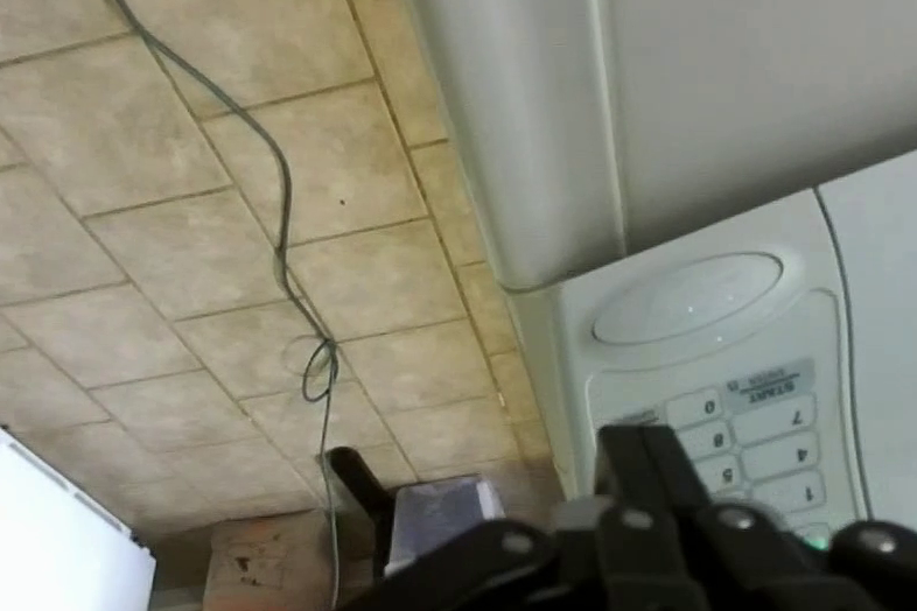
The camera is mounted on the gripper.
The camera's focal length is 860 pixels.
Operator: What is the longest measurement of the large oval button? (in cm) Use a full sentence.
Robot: The longest visible dimension of the large oval button is 6.3 cm.
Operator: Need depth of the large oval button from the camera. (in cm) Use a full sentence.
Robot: The large oval button appears at a camera distance of 28.0 cm.
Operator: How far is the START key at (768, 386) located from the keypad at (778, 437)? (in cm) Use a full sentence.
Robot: The 3D distance between the START key and the keypad comes to 1.7 cm.
